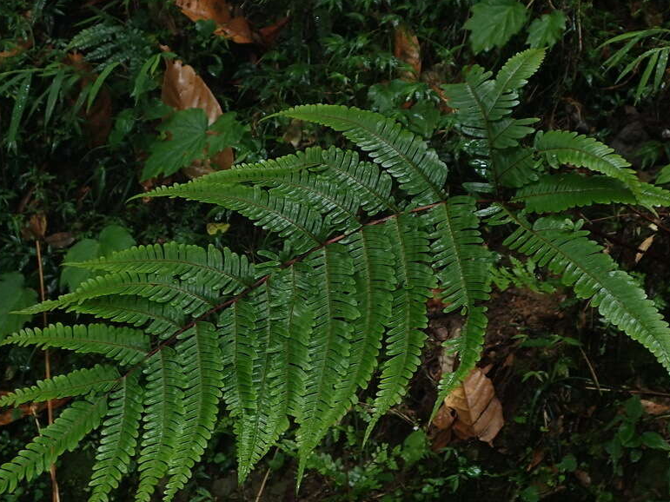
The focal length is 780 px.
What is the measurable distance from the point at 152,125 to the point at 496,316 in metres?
1.74

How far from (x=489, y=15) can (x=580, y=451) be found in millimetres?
1574

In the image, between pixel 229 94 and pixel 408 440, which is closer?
pixel 408 440

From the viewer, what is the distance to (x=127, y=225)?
11.1 feet

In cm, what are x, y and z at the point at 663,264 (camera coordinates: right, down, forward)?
(94, 4, 221)

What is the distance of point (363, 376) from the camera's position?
58.8 inches

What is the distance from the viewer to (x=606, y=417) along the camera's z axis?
2361 millimetres

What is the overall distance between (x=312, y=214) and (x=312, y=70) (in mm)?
1757

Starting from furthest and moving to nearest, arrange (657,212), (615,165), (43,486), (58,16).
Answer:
(58,16) → (43,486) → (657,212) → (615,165)

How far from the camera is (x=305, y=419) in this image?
4.93 feet

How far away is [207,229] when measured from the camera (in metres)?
3.17

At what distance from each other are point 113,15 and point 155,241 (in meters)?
1.32

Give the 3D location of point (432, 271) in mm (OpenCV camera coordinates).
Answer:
(199, 42, 1589)

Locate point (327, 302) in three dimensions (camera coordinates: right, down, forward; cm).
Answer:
(-2, 10, 157)

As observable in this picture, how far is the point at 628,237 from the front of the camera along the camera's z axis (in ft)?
8.25

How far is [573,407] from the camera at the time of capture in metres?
2.43

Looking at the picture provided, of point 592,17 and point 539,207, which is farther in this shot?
point 592,17

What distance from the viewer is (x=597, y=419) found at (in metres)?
2.37

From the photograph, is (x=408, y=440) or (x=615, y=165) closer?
(x=615, y=165)

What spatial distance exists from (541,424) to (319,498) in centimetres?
81

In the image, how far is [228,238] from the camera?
10.3 ft

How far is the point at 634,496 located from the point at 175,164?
2026 mm

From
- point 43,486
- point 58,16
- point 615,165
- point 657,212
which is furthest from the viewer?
point 58,16
